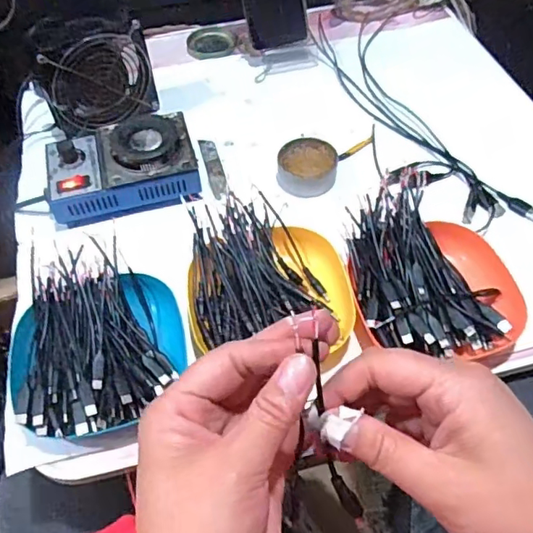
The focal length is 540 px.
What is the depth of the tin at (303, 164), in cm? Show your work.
Opposite edges: (277, 166), (337, 166)
Physical size: about 6.4 cm
Apparent size = 337 - 277 = 60 px
Distance from the camera = focal length * physical size / apparent size = 540 * 6.4 / 60 = 57.6 cm
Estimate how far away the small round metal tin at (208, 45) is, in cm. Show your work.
Opposite edges: (186, 46), (236, 40)
Physical size: about 6.9 cm
Apparent size = sqrt((236 - 186)^2 + (46 - 40)^2) = 50 px
Distance from the camera = focal length * physical size / apparent size = 540 * 6.9 / 50 = 74.5 cm
